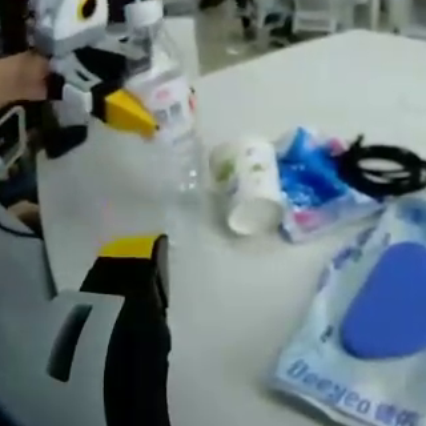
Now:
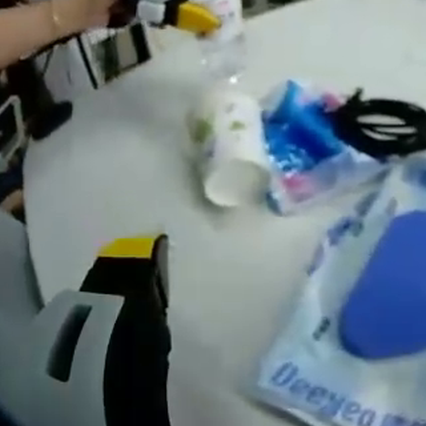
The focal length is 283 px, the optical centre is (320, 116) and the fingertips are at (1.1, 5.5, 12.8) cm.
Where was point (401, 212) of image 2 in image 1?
[394, 242]
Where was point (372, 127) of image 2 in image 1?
[371, 171]
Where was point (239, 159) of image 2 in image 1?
[260, 198]
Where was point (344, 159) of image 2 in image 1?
[347, 199]
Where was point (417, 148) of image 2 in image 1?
[410, 189]
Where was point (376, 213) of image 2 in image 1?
[373, 243]
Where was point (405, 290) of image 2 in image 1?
[396, 305]
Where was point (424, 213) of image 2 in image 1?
[413, 244]
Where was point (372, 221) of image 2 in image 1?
[369, 250]
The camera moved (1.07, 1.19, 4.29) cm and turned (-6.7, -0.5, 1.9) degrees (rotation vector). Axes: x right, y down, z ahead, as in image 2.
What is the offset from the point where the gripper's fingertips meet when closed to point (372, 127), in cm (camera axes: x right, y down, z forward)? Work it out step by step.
In image 1: (371, 171)
Lens distortion: small
Without the rotation = (371, 171) rotated by (6.7, 0.5, -1.9) degrees = (374, 136)
Parallax in y = 136 − 127 = 9 px, too small to triangulate
Estimated depth ≈ 26.6 cm
Right of the camera = (x − centre x) × depth ÷ focal length = (372 − 320) × 26.6 ÷ 283 = 4.9 cm
Down from the camera = (y − centre y) × depth ÷ focal length = (127 − 116) × 26.6 ÷ 283 = 1.0 cm
Offset = (right, down, depth) − fingertips = (4.9, 1.0, 26.6) − (1.1, 5.5, 12.8) = (3.8, -4.5, 13.8) cm
Would closing now pinch that exact spot? no
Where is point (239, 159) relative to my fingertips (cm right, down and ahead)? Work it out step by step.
In image 1: (260, 198)
Lens distortion: small
Without the rotation = (260, 198) rotated by (6.7, 0.5, -1.9) degrees = (266, 165)
Parallax in x = 266 − 239 = 27 px
Pixels from centre = 266 − 320 = -54 px
Depth = (focal length × move right − pixels from centre × move ahead) ÷ parallax = (283 × 1.07 − (-54) × 4.29) ÷ 27 = (302.81 − (-231.66)) ÷ 27 = 534.47 ÷ 27 = 19.8 cm
Right of the camera ≈ -5.8 cm
Down from the camera ≈ 3.1 cm
Offset = (right, down, depth) − fingertips = (-5.8, 3.1, 19.8) − (1.1, 5.5, 12.8) = (-6.9, -2.4, 7.0) cm
Would closing now pinch that exact spot? no
